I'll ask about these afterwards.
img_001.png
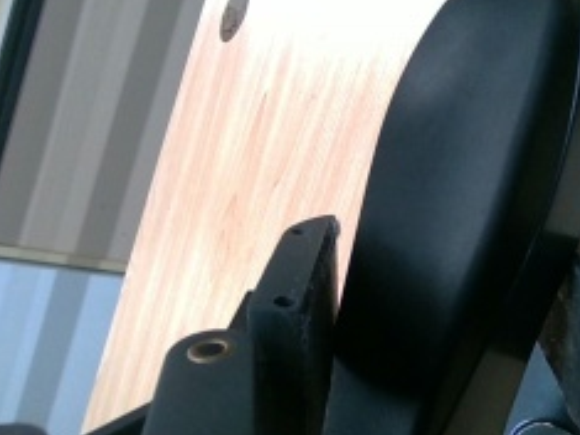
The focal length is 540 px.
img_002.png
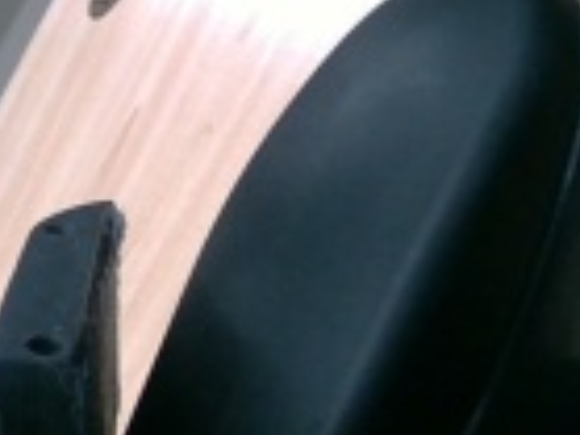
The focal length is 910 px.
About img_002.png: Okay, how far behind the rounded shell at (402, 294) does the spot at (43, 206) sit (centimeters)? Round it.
33

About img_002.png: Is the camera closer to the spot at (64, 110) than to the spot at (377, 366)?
No.

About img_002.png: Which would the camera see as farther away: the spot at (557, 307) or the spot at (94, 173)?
spot at (94, 173)

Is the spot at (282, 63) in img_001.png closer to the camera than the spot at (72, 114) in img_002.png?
Yes.

